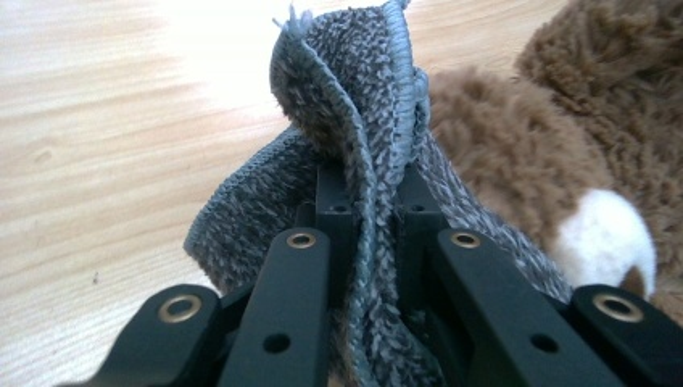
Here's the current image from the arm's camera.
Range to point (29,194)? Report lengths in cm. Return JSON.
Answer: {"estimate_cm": 19.5}
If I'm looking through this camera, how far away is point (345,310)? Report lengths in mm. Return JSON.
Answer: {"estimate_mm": 84}
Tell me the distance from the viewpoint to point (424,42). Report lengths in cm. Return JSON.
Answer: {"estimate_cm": 33.3}
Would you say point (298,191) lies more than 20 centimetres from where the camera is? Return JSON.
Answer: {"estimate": false}
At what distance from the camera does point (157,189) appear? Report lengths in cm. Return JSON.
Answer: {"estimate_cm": 20.8}
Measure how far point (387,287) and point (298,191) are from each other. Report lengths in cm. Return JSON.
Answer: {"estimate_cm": 5.2}
